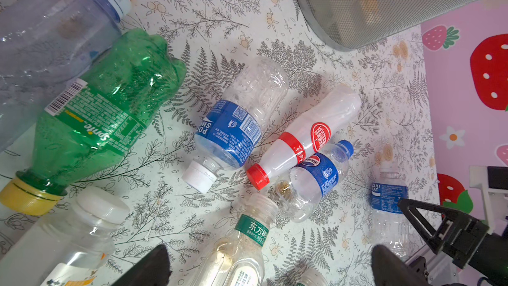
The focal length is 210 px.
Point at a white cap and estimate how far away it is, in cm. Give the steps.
Pixel: (199, 177)
Endpoints: (187, 169), (211, 185)
Apparent size = sqrt((211 - 187)^2 + (185 - 169)^2) = 29 px
Actual size: about 2.9 cm
Depth = focal length * actual size / apparent size = 210 * 2.9 / 29 = 21.0 cm
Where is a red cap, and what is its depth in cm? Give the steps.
Pixel: (256, 175)
Endpoints: (250, 167), (264, 186)
Apparent size = sqrt((264 - 250)^2 + (186 - 167)^2) = 24 px
Actual size: about 2.9 cm
Depth = focal length * actual size / apparent size = 210 * 2.9 / 24 = 25.4 cm
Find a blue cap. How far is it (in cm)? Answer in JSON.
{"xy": [345, 144], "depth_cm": 34.3}
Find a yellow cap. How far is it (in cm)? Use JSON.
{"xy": [27, 200], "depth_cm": 14.8}
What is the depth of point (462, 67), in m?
0.585
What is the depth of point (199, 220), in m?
0.251
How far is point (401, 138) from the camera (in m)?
0.513
